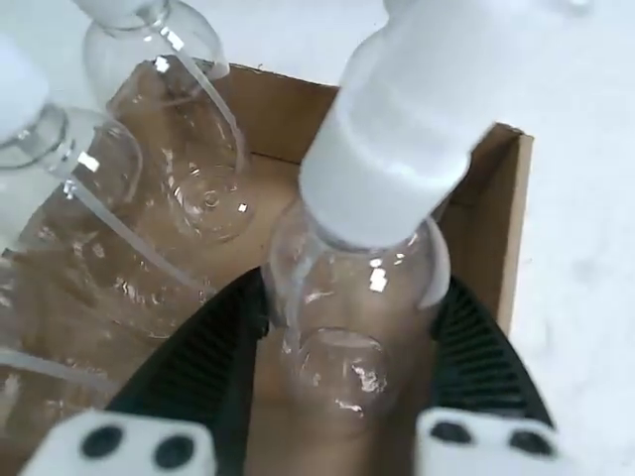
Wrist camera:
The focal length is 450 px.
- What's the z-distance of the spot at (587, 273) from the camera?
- 0.187m
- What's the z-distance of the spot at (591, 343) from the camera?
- 0.174m
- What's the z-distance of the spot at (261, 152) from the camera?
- 0.226m
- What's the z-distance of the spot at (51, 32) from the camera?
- 0.283m
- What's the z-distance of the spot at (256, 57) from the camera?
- 0.263m
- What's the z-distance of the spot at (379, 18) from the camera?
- 0.274m
